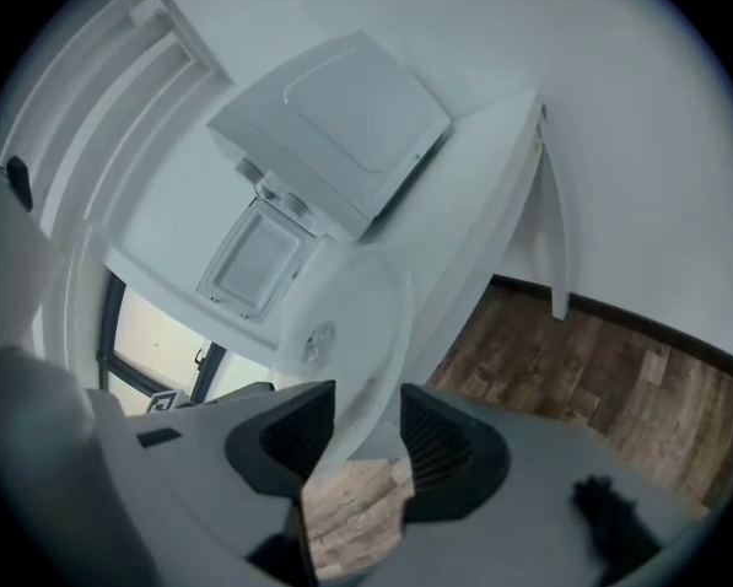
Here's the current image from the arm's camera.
The camera's distance to the plate at (x=349, y=322) comes out to 19.0 cm.
Pixel (x=321, y=154) sits 18.5 cm from the camera.
Measured in 3D, the distance from pixel (x=276, y=232) to the plate at (x=349, y=322) is 49.5 cm.
